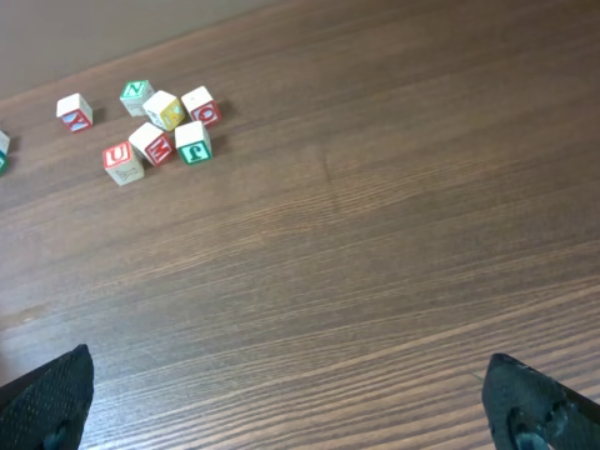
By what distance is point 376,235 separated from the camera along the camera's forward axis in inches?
13.86

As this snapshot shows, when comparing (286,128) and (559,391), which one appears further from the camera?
(286,128)

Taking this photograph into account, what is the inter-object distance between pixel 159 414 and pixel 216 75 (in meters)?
0.391

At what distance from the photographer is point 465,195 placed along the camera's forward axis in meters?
0.357

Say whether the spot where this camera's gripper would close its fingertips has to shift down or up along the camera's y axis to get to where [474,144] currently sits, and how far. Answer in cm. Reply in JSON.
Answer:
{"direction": "up", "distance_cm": 11.0}

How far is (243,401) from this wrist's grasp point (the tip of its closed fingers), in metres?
0.230

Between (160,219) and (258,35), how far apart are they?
0.962 feet

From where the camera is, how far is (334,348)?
1.013 feet

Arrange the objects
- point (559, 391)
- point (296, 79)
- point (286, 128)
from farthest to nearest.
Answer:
point (296, 79) → point (286, 128) → point (559, 391)

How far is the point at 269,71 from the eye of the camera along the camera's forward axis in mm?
494

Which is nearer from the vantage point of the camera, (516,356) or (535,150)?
(516,356)

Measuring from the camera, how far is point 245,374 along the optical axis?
309 mm

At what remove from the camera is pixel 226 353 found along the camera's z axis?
1.052 ft

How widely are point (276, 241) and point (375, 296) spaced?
10.0 cm

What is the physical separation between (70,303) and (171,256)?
0.103m

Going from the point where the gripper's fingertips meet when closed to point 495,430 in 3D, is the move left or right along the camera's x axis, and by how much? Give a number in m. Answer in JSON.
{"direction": "right", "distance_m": 0.047}

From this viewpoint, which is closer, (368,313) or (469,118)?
(368,313)

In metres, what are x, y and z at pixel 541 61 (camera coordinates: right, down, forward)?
(0.250, -0.169, 0.423)

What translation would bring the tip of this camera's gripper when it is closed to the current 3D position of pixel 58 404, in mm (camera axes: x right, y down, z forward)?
(-46, 2, -15)

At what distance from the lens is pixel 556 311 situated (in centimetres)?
29.5

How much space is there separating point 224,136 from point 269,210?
0.390 feet

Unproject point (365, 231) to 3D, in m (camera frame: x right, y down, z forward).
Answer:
(0.057, 0.006, 0.356)

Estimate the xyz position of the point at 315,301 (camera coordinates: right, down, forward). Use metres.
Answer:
(0.012, 0.062, 0.331)

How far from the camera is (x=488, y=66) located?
0.433 meters

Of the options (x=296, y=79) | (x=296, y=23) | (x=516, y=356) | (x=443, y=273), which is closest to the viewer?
(x=516, y=356)

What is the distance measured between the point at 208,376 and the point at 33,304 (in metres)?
0.198

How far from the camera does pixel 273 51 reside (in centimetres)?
51.3
